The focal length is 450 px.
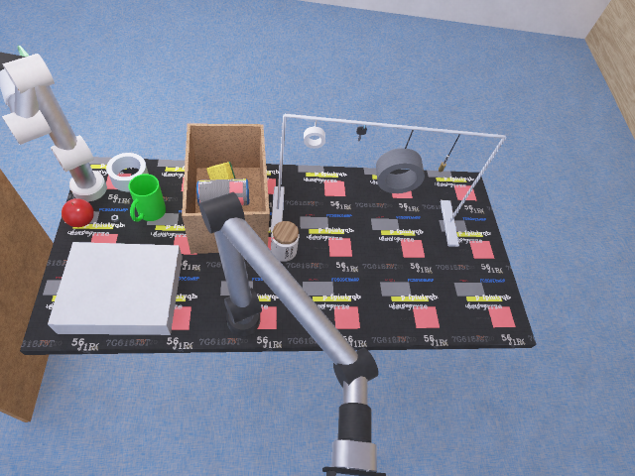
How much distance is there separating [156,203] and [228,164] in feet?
0.719

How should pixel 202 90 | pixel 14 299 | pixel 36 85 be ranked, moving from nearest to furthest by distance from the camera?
pixel 36 85 < pixel 14 299 < pixel 202 90

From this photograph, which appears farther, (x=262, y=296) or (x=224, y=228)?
(x=262, y=296)

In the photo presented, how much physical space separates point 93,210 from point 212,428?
0.897 m

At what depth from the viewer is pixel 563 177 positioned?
2.511m

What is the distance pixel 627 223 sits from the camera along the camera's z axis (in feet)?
7.802

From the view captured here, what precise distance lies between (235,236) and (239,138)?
505 mm

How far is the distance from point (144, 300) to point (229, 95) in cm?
180.6

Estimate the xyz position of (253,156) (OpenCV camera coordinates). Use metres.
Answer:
(-0.187, -0.239, 1.301)

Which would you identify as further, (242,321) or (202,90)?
(202,90)

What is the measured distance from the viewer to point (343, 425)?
2.577ft

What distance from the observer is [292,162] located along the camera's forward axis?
91.72 inches

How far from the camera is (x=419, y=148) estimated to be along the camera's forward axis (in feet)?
8.196

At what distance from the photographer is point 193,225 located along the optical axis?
1.058 m

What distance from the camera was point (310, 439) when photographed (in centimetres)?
161.7

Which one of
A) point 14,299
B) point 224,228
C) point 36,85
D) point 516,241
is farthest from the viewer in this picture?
point 516,241

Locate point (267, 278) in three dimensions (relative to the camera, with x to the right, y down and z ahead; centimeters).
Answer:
(-9.3, 7.4, 82.5)

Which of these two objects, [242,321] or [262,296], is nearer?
[242,321]

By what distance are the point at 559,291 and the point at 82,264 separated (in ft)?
6.542

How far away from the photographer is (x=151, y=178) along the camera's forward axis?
115.6cm

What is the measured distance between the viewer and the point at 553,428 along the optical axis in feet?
5.719

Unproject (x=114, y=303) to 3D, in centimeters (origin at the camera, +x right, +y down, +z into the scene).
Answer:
(-45.8, 14.9, 100.5)

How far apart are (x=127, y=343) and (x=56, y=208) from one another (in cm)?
129.5
